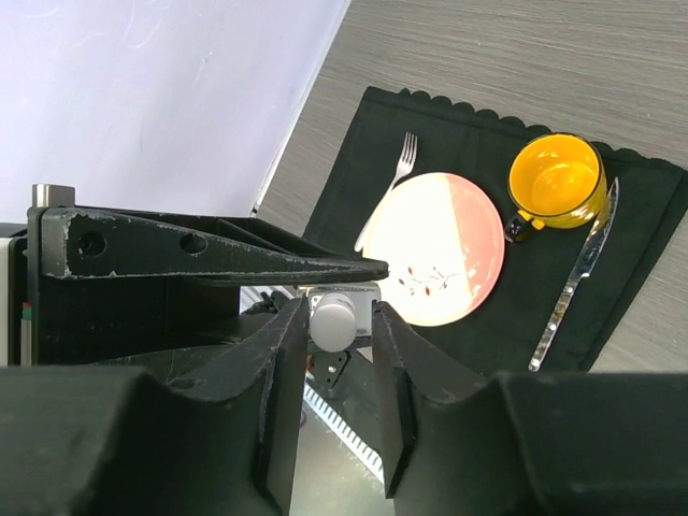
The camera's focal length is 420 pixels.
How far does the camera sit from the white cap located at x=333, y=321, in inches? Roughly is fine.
6 in.

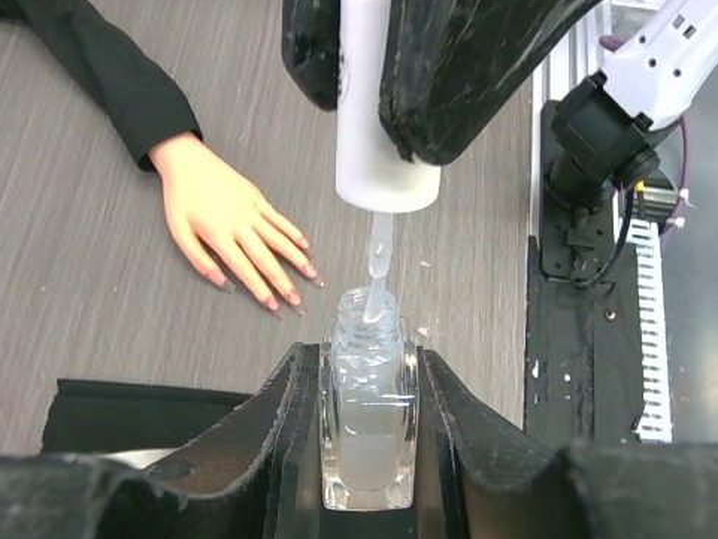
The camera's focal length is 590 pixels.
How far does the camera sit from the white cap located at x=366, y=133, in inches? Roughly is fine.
3 in.

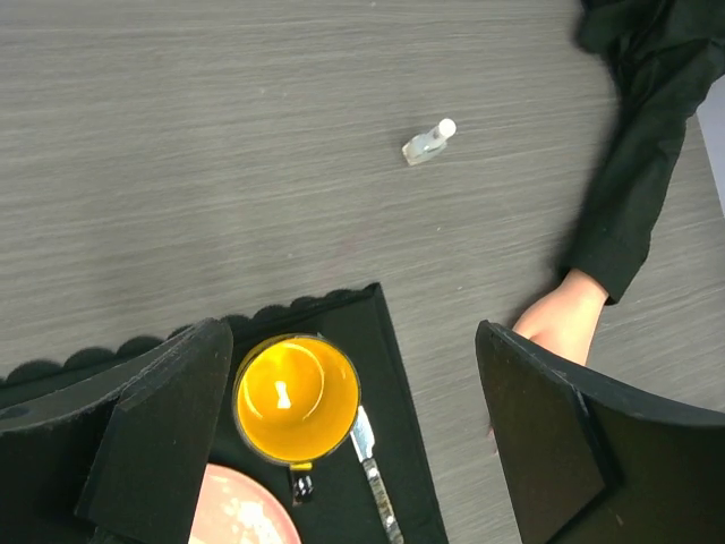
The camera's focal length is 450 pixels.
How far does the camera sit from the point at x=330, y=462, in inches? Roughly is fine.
15 in.

